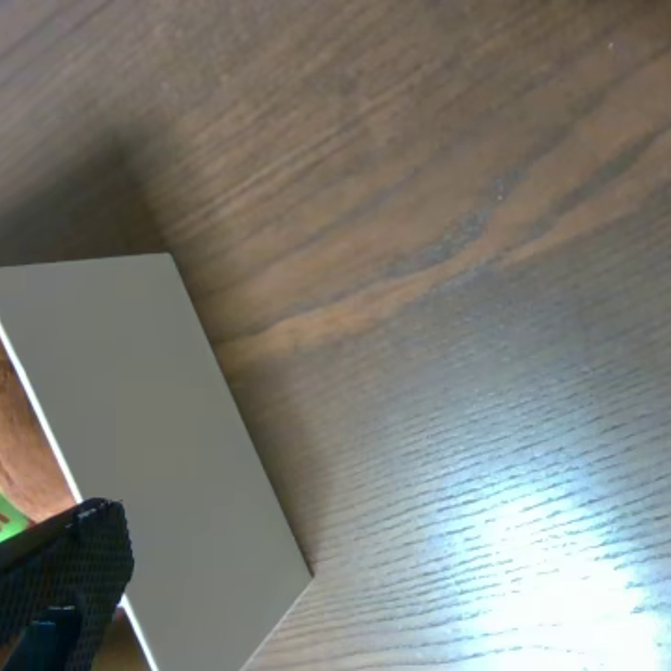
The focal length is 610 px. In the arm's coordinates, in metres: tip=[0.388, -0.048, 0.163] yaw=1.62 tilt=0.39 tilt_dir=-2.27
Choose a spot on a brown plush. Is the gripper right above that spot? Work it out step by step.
Brown plush: at (0, 427)
Going straight down, the gripper lands at: (530, 350)
Error right in the image ~ -0.195 m
Error up in the image ~ -0.026 m
Image right, in the arm's axes = (cos(yaw), sin(yaw)) = (cos(1.62), sin(1.62)) = (-0.049, 0.999)
Image up, in the arm's axes = (-sin(yaw), cos(yaw)) = (-0.999, -0.049)
Move = error right * image right + error up * image up = -0.195 * (-0.049, 0.999) + (-0.026) * (-0.999, -0.049) = (0.036, -0.194) m
Target = tip + move = (0.388, -0.048) + (0.036, -0.194) = (0.424, -0.242) m
Length of the move = sqrt(0.036**2 + (-0.194)**2) = 0.197 m
Lined up (within 0.02 m)? 0.197 >= 0.02, so no
